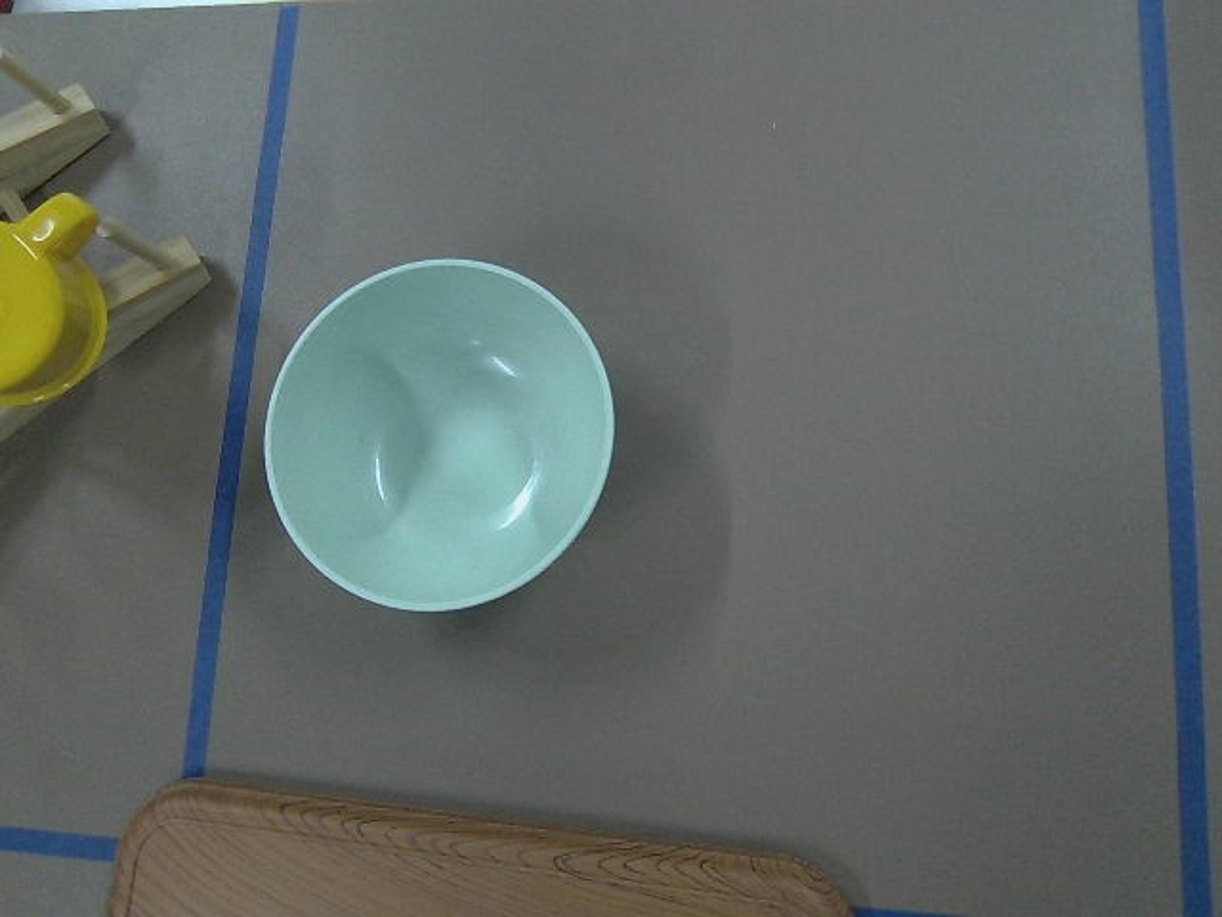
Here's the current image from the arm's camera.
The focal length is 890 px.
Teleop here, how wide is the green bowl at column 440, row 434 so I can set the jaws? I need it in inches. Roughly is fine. approx. 5 in
